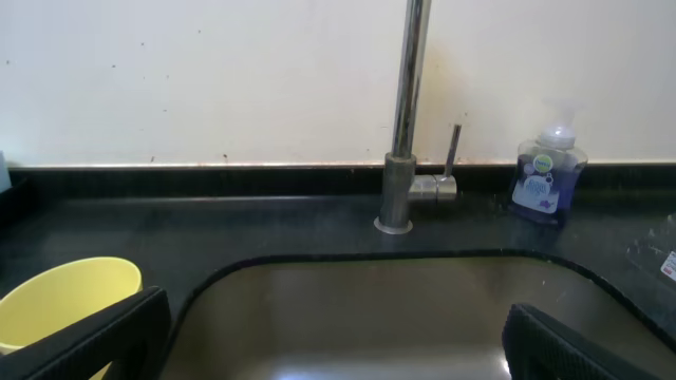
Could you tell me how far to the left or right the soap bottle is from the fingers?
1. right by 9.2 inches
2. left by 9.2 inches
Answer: 1. right by 9.2 inches
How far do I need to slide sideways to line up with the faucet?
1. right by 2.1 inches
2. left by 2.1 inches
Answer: 1. right by 2.1 inches
